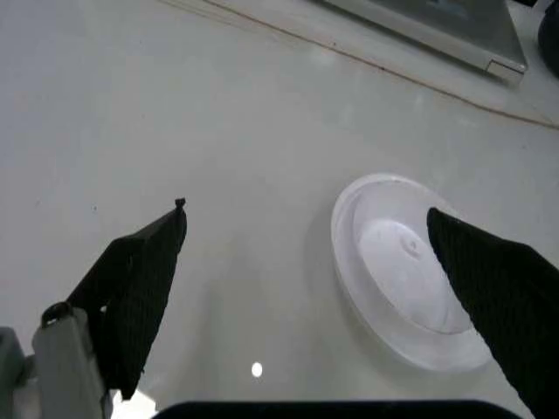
Input: Measure how far pixel x=408, y=296 and pixel x=388, y=96 are from each other. I need it in mm. A rough figure will do. Just the number.
Output: 159
Input: please estimate depth for pixel x=250, y=259
I need it in mm. A rough figure will do. Just the number.
Output: 163
Input: Distance of pixel x=408, y=296 from the lens? I need it in mm. A rough figure will do. Just the number.
Output: 165
Input: Looking from the camera, how much further away is pixel x=542, y=96 than pixel x=79, y=381? I need it in mm. A rough figure will do. Just the number.
Output: 250
Input: Determine the distance from pixel x=250, y=259 to pixel x=542, y=96. I need it in mm. A rough figure will do. Just the number.
Output: 361
Input: Length of the straight line joining pixel x=79, y=381 and pixel x=456, y=340? I need it in mm. A rough figure will do. Just the number.
Output: 174
Input: how much behind pixel x=456, y=340 is pixel x=227, y=71
I need it in mm. A rough figure will do. Just the number.
Output: 97
Input: Range to pixel x=388, y=96? I need it in mm. A rough figure will do. Just the number.
Output: 266
